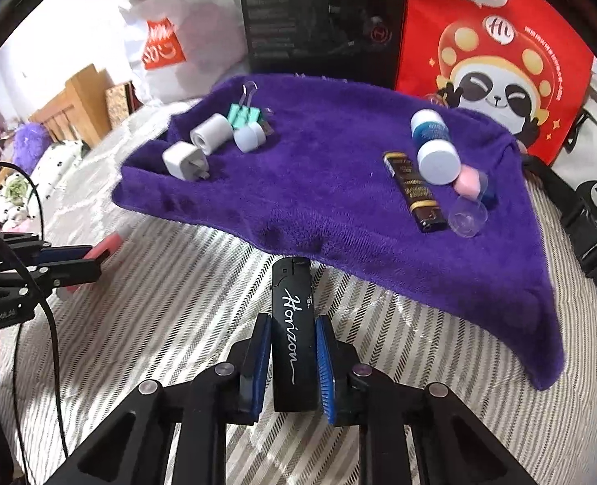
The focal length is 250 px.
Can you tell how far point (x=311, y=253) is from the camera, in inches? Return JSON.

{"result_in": 5.6}

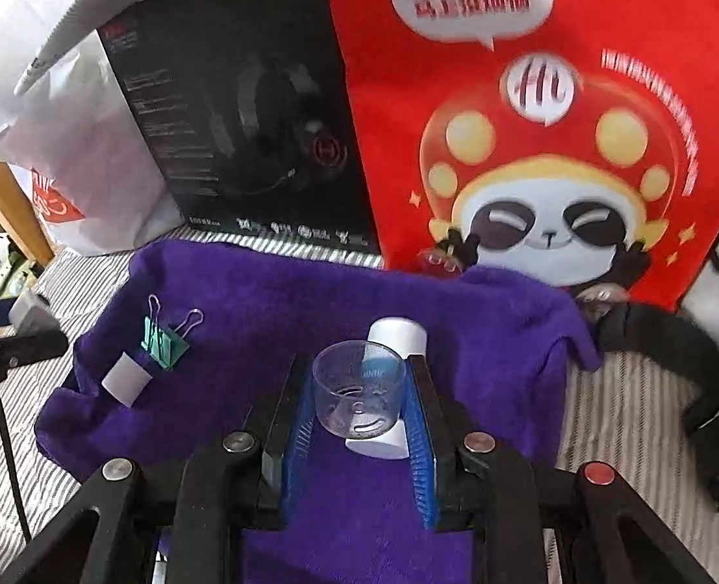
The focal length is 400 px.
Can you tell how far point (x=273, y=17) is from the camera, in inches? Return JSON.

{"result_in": 7.2}

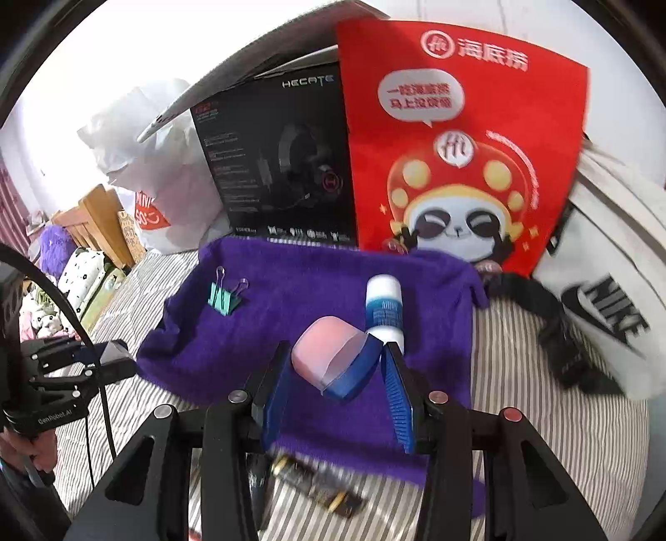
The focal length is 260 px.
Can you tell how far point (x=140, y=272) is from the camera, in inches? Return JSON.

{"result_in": 15.2}

